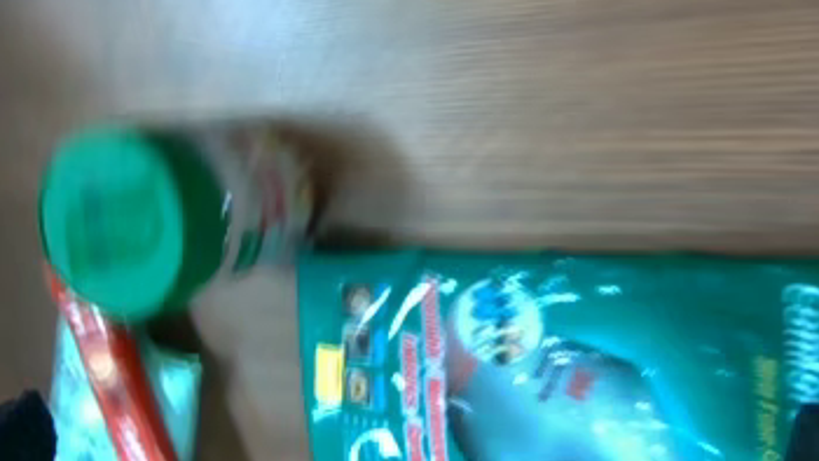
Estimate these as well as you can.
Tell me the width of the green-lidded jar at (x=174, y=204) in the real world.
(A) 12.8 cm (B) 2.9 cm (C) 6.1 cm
C
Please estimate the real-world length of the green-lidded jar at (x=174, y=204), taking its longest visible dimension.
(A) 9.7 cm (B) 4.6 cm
A
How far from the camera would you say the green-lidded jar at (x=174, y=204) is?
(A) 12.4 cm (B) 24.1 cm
B
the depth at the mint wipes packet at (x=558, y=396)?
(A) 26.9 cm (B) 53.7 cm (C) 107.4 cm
A
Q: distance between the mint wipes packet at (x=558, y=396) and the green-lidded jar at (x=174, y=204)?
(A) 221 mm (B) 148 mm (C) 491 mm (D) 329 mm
B
